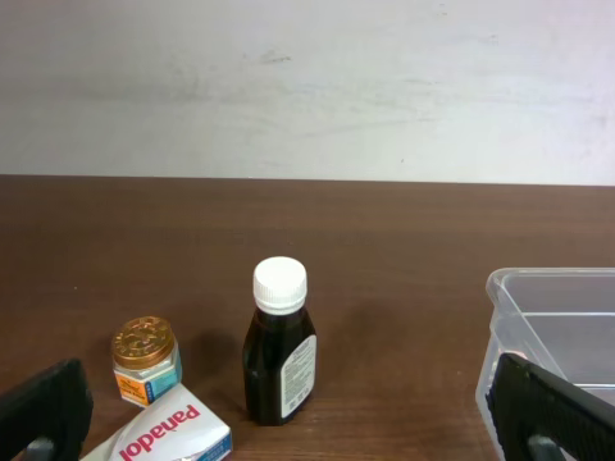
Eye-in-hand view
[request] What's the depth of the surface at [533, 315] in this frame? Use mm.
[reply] about 267 millimeters
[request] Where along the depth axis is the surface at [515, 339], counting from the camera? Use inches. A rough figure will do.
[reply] about 9 inches
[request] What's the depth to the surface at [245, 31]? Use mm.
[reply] about 532 millimeters
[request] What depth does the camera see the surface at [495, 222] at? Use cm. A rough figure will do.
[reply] about 53 centimeters
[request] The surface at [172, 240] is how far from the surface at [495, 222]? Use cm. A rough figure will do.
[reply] about 39 centimeters
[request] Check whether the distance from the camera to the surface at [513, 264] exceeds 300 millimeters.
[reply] yes
